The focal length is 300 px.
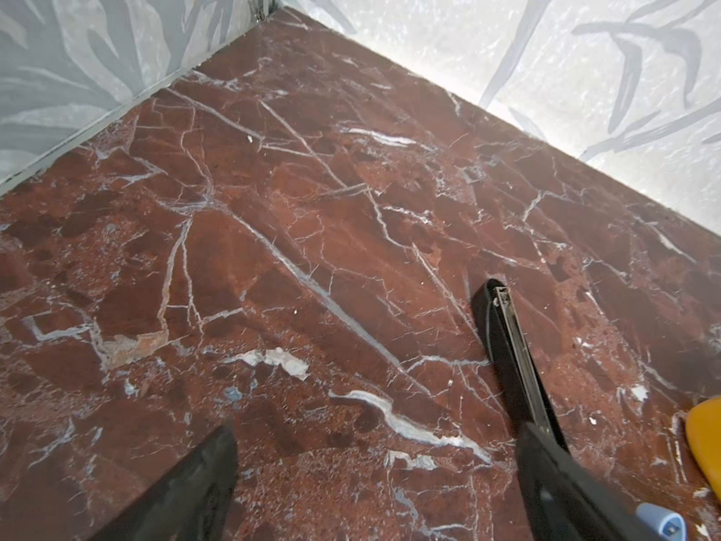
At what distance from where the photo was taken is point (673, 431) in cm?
27.3

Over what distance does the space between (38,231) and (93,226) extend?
0.094ft

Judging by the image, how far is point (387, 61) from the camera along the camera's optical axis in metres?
0.477

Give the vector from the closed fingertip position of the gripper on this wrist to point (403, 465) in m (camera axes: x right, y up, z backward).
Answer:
(0.025, -0.071, -0.107)

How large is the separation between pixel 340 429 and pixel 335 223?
6.44 inches

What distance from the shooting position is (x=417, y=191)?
1.120ft

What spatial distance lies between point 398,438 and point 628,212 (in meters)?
0.507

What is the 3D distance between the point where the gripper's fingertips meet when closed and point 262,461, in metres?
0.122

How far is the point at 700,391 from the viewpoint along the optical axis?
308 mm

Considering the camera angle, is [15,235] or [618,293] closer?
[15,235]

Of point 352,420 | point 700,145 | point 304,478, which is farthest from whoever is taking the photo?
point 700,145

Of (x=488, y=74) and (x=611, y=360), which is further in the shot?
(x=488, y=74)

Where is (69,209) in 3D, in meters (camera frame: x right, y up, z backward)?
(-0.207, 0.041, -0.228)

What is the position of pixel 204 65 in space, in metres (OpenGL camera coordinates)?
(-0.173, 0.214, -0.347)

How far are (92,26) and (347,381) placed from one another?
381 millimetres

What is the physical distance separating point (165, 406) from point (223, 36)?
493 millimetres

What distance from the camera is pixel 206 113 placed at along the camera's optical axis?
1.021 feet

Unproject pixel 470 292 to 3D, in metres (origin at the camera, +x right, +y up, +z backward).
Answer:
(0.107, -0.020, -0.290)

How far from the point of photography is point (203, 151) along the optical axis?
0.942ft

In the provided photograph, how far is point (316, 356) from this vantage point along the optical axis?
0.729ft

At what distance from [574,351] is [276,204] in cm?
31.5

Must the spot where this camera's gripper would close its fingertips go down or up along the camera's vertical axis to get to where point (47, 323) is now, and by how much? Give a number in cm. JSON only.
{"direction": "up", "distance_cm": 2.1}

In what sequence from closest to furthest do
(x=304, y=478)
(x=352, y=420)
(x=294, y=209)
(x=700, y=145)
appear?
(x=304, y=478)
(x=352, y=420)
(x=294, y=209)
(x=700, y=145)

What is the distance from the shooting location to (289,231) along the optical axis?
10.58 inches

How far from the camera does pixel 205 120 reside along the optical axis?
30.7 centimetres

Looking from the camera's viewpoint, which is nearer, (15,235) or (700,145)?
(15,235)

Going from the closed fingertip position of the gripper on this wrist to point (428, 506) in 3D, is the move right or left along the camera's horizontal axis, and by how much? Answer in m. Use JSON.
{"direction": "right", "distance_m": 0.040}
